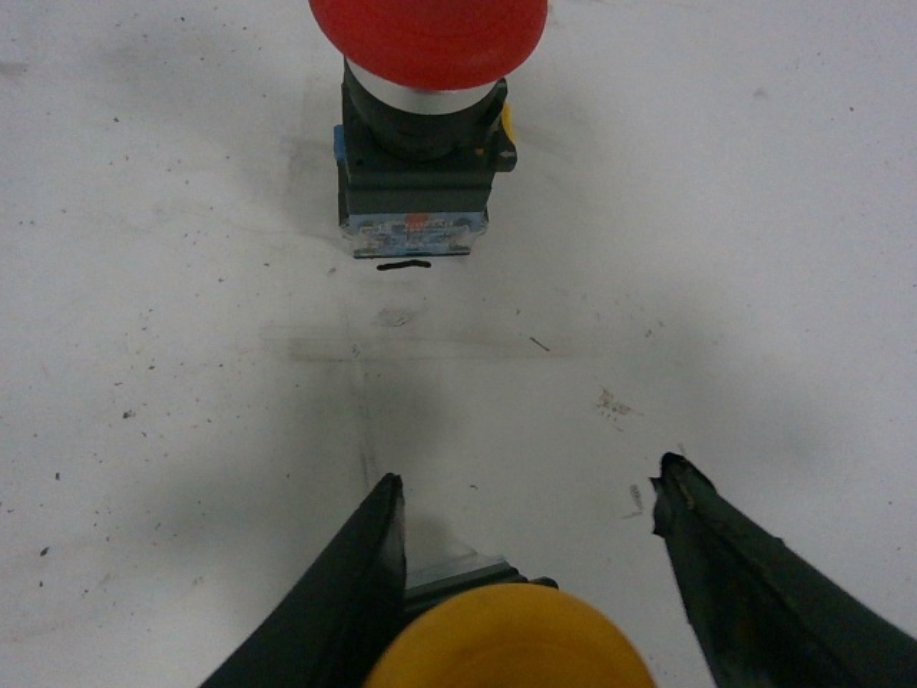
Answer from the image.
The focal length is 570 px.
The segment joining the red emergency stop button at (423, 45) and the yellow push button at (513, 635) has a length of three inches.
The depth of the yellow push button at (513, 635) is three inches.
